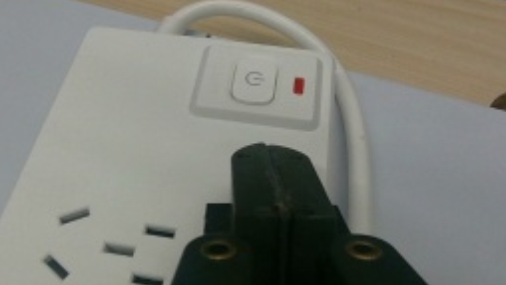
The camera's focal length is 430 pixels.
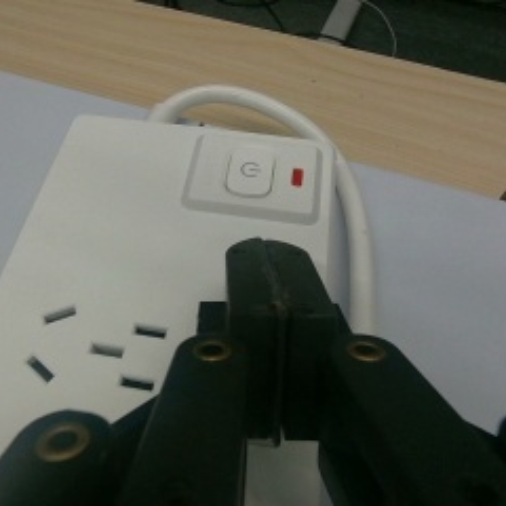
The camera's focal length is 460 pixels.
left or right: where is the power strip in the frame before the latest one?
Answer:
left
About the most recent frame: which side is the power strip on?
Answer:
left
